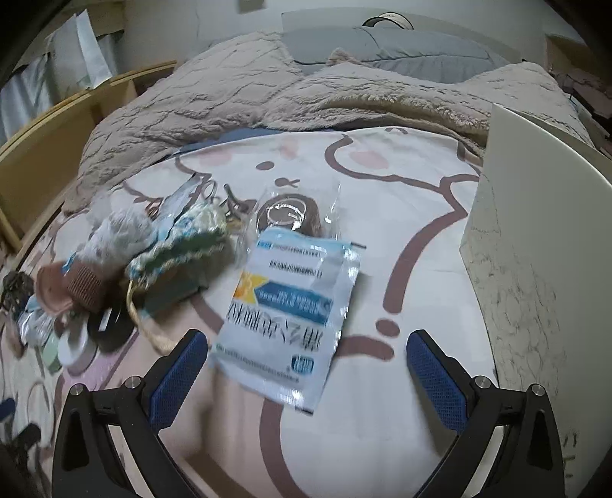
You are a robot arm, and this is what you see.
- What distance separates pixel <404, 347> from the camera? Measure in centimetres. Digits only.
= 11.5
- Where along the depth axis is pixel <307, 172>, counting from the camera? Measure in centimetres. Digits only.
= 24.6
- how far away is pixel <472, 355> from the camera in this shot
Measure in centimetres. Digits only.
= 10.2
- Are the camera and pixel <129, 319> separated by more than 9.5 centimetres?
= Yep
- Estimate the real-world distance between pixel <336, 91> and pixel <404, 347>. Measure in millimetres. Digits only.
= 389
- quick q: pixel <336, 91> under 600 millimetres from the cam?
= Yep
